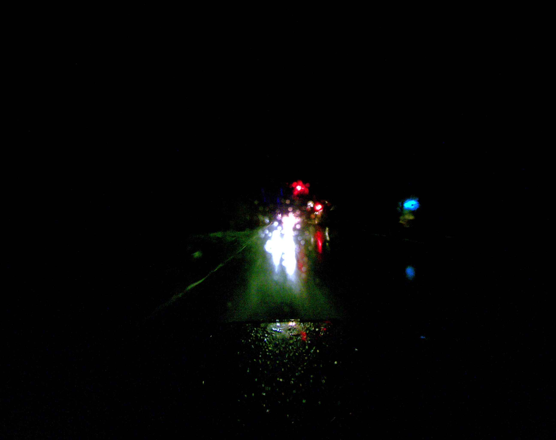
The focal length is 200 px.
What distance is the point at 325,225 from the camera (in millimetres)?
28146

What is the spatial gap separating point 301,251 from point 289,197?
42.3m

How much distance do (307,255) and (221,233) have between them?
1488 centimetres

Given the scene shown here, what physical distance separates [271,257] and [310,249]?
267cm

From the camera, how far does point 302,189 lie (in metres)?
35.1

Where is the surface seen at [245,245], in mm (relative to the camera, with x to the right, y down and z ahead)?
(-2110, 1456, 12266)

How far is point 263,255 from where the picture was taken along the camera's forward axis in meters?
8.93

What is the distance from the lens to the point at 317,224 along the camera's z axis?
1281 inches

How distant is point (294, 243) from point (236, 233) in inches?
427

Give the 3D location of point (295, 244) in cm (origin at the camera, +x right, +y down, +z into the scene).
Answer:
(100, 136, 1203)

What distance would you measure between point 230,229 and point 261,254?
641 inches

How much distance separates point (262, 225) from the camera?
3131 cm

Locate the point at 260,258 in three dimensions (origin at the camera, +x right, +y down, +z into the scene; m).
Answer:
(-0.80, 1.53, 8.30)

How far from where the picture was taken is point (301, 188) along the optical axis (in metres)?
35.1

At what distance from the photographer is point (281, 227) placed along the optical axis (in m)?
23.6

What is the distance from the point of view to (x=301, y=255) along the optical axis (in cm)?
868

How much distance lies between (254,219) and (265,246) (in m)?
19.4

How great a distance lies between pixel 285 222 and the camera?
2509 cm
